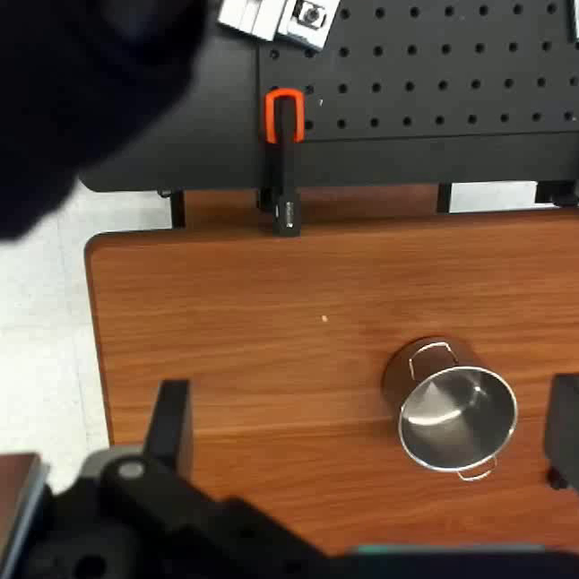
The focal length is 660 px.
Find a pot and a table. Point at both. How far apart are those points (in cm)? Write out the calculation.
Pot: pixel (458, 422), depth ≈ 59.1 cm
Table: pixel (266, 297), depth ≈ 54.6 cm
Difference in the image plane ≈ 20.5 cm
Depth difference = 59.1 - 54.6 = 4.5 cm
Total distance = √(difference in the image plane² + depth difference²) = √(20.5² + 4.5²) = 21.0 cm
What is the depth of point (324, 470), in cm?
62.1
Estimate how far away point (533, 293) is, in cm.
56.5
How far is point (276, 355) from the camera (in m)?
0.57
